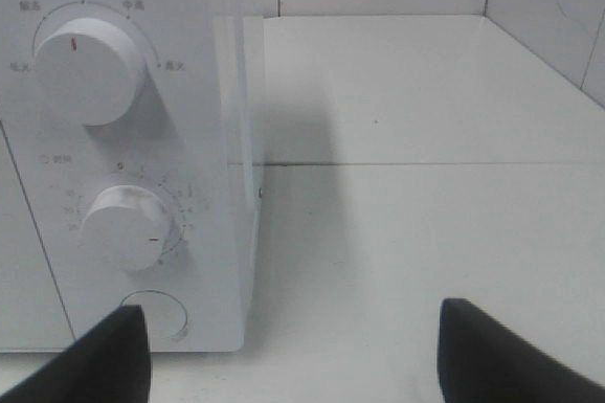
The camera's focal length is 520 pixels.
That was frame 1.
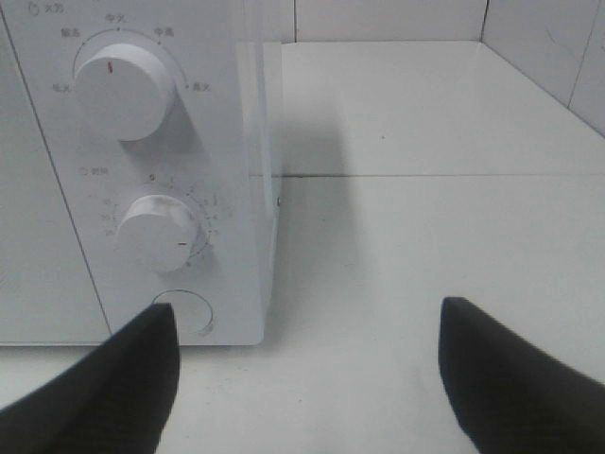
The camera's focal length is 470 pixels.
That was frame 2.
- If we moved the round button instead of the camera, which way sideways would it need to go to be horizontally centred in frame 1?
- Right
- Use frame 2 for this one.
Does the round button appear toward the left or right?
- Left
